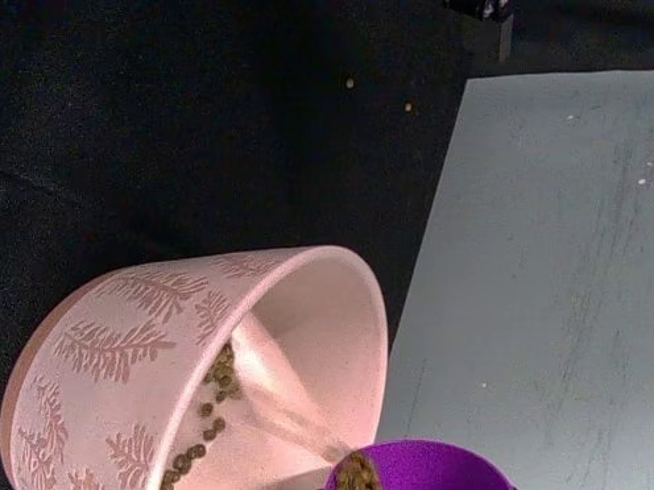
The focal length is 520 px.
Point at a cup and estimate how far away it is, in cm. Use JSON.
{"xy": [106, 394], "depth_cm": 12.3}
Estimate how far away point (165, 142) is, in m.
0.188
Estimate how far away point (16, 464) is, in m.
0.145
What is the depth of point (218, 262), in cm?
15.0
